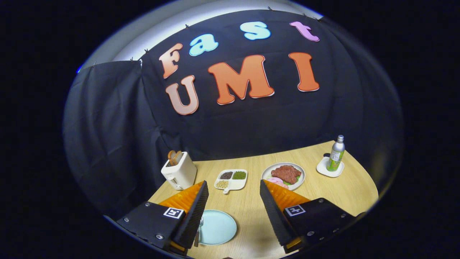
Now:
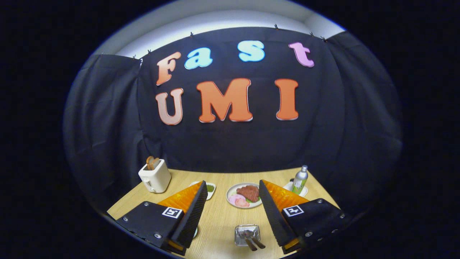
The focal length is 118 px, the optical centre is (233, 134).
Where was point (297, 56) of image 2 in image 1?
[301, 32]
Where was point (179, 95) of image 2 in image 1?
[191, 82]
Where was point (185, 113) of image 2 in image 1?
[200, 98]
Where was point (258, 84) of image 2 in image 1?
[272, 59]
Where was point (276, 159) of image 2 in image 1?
[305, 135]
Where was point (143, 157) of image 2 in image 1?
[163, 154]
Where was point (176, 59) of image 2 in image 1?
[178, 50]
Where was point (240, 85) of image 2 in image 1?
[255, 61]
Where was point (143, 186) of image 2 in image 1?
[168, 185]
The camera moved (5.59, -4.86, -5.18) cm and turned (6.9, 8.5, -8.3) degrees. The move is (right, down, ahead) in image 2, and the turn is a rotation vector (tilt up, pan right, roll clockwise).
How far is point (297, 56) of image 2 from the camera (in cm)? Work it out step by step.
Same point in image 1: (301, 32)
Lens distortion: too large to triangulate
Depth by eye ~ 57.2 cm
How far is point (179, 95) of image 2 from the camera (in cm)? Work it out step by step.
Same point in image 1: (191, 82)
Lens distortion: too large to triangulate
Depth by eye ~ 81.4 cm
